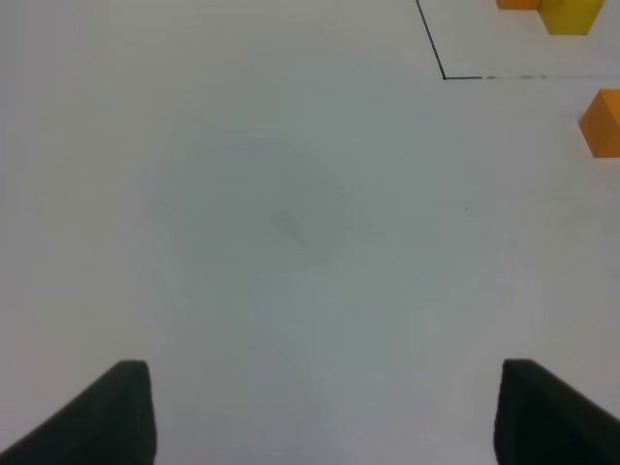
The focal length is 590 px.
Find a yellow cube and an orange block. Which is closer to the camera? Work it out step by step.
Yellow cube: at (565, 16), depth ≈ 54.7 cm
Orange block: at (599, 125), depth ≈ 47.1 cm
Comparison: 47.1 < 54.7
Closer to the camera: orange block
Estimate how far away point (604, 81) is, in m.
0.528
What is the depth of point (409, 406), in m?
0.343
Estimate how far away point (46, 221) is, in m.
0.395
